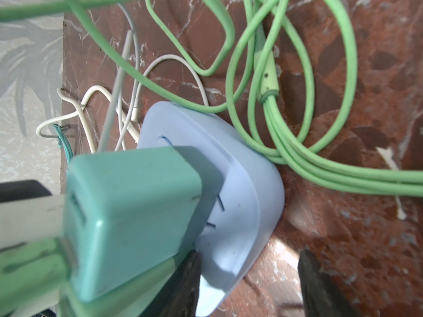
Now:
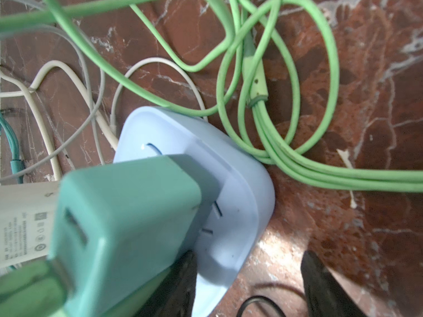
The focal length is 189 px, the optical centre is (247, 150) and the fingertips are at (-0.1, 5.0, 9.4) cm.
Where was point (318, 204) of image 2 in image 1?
[355, 214]
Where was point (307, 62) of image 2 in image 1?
[335, 50]
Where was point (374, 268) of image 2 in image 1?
out of view
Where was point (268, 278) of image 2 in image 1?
[297, 298]
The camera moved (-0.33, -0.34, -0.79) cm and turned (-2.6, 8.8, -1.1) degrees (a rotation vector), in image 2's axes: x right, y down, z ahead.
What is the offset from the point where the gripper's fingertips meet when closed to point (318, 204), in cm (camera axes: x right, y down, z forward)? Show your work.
In image 1: (355, 214)
Lens distortion: small
With the camera's turn undone = (355, 214) rotated by (2.6, -8.8, 1.1) degrees = (317, 202)
Disparity in y = 202 - 204 = -2 px, too small to triangulate
Depth: about 9.7 cm
Right of the camera: about 3.7 cm
Down from the camera: about 2.6 cm
Offset = (right, down, depth) - fingertips = (3.7, 2.6, 9.7) - (-0.1, 5.0, 9.4) = (3.8, -2.4, 0.3) cm
Between the fingers? no
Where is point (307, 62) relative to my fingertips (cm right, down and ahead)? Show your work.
In image 1: (335, 50)
Lens distortion: small
With the camera's turn undone = (335, 50) rotated by (2.6, -8.8, 1.1) degrees = (305, 46)
Disparity in y = 46 - 62 = -16 px
Pixels from centre = 46 - 150 = -104 px
Depth = (focal length * move down - pixels from centre * move ahead) / disparity = (189 * (-0.34) - (-104) * (-0.79)) / (-16) = (-64.26 - 82.16) / (-16) = -146.42 / (-16) = 9.2 cm
Right of the camera: about 2.9 cm
Down from the camera: about -4.0 cm
Offset = (right, down, depth) - fingertips = (2.9, -4.0, 9.2) - (-0.1, 5.0, 9.4) = (3.0, -9.0, -0.2) cm
Between the fingers? no
